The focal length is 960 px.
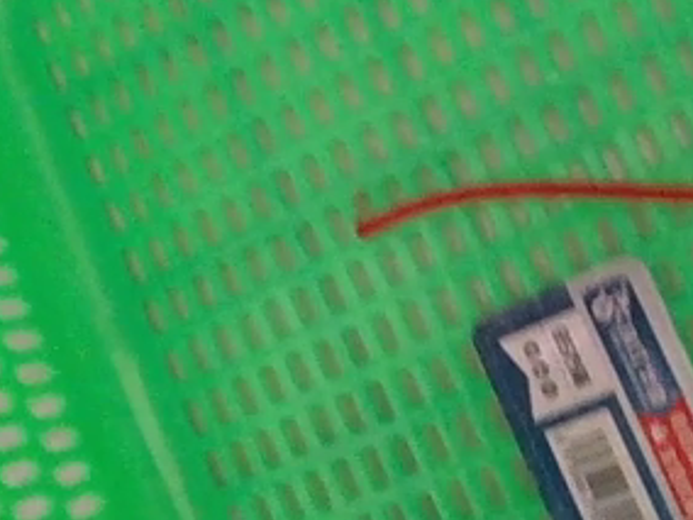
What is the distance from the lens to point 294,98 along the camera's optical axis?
0.194 m

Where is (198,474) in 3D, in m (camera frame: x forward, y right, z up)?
(0.200, -0.031, -0.045)

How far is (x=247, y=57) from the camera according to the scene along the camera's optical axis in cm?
19.6

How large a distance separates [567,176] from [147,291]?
0.089 meters

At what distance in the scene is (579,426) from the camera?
0.180 metres

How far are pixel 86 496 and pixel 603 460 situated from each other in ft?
0.330

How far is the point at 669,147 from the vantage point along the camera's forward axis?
0.176m

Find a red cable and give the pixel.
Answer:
(667, 194)

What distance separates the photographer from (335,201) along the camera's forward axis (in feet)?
0.631

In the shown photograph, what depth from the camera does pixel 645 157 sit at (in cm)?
17.7

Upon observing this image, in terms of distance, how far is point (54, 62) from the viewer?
20.8 centimetres

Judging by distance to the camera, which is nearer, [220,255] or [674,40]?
[674,40]

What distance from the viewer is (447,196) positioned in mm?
186

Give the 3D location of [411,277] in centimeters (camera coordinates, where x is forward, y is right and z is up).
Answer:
(18.8, 1.3, -0.3)

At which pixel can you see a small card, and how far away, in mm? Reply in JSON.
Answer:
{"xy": [618, 416], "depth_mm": 178}

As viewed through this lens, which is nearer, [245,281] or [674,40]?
[674,40]

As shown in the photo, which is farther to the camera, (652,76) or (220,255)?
(220,255)

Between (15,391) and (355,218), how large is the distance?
0.246 ft

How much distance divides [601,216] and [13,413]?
11.8 centimetres
